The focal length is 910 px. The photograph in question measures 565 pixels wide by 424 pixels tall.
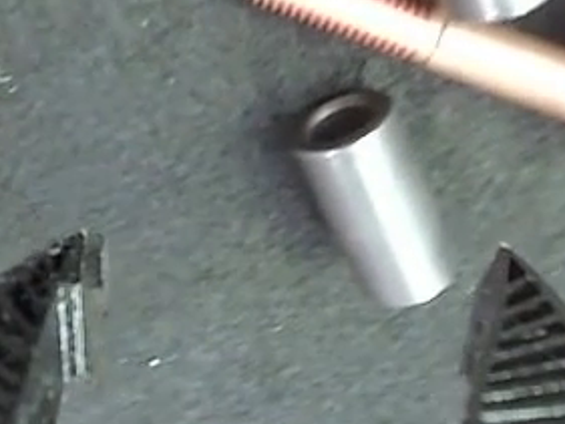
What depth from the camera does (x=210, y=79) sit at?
0.532 feet

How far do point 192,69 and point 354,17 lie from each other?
0.098ft

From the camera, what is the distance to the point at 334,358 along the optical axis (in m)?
0.205

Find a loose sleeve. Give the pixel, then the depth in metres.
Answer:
[377, 203], 0.172 metres

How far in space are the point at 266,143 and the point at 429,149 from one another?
0.098ft

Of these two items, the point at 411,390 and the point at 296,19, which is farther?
the point at 411,390

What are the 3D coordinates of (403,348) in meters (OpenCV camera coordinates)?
(0.025, 0.028, 0.204)

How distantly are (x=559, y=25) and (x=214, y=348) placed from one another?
0.312 ft

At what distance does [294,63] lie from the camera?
16.2 cm

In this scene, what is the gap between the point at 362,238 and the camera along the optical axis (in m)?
0.176

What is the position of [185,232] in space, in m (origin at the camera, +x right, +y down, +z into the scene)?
(-0.019, 0.004, 0.182)

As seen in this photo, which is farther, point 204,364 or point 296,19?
point 204,364

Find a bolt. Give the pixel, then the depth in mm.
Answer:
(467, 55), 155 mm

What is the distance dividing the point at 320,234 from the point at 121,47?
0.056m

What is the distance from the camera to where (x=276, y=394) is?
0.211 metres

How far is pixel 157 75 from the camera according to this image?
161mm

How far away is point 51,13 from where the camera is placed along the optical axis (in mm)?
152

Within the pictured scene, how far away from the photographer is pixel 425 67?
0.539 ft
